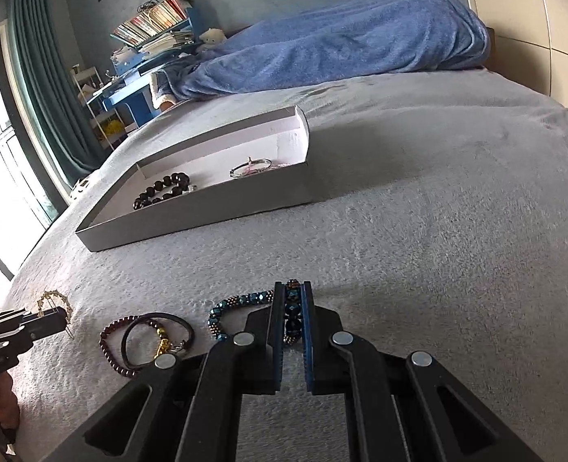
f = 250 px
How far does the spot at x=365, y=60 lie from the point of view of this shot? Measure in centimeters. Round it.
68cm
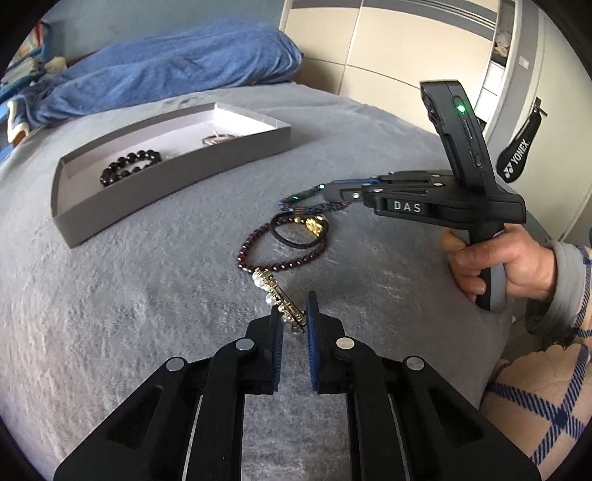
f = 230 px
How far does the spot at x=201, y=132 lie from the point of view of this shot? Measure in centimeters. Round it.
31cm
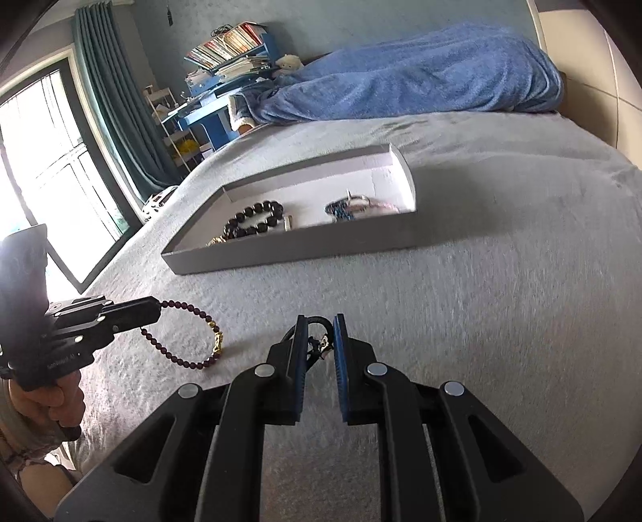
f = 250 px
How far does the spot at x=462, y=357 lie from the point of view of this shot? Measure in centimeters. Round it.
12cm
